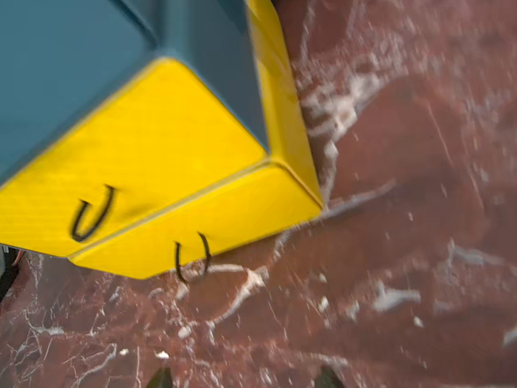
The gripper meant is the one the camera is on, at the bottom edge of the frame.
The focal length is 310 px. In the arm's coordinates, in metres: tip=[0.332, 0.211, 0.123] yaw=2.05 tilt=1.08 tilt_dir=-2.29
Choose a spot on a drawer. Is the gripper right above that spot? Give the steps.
Drawer: pixel (142, 158)
Going straight down, the gripper lands at: (353, 385)
Error right in the image ≈ -0.046 m
Error up in the image ≈ 0.087 m
Image right, in the arm's axes = (cos(yaw), sin(yaw)) = (cos(2.05), sin(2.05)) = (-0.461, 0.887)
Image up, in the arm's axes = (-sin(yaw), cos(yaw)) = (-0.887, -0.461)
Move = error right × image right + error up × image up = -0.046 × (-0.461, 0.887) + 0.087 × (-0.887, -0.461) = (-0.056, -0.081) m
Target = tip + move = (0.332, 0.211) + (-0.056, -0.081) = (0.276, 0.130) m
Distance to move = √((-0.056)² + (-0.081)²) = 0.098 m
Lined up (within 0.02 m)? 0.098 ≥ 0.02, so no
